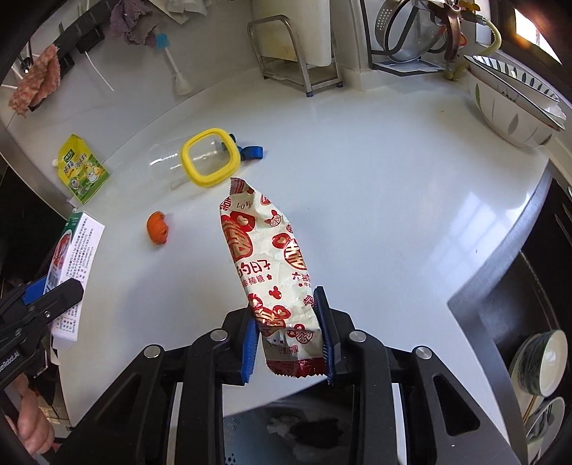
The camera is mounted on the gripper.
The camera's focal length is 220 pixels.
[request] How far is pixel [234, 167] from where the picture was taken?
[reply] 25.0 centimeters
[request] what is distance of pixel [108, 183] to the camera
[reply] 40.3 centimeters
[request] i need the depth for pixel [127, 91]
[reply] 31.2 centimeters
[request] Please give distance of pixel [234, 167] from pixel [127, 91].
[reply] 41.1 centimeters
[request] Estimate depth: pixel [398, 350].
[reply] 7.2 centimeters
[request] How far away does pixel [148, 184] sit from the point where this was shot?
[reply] 31.8 centimeters
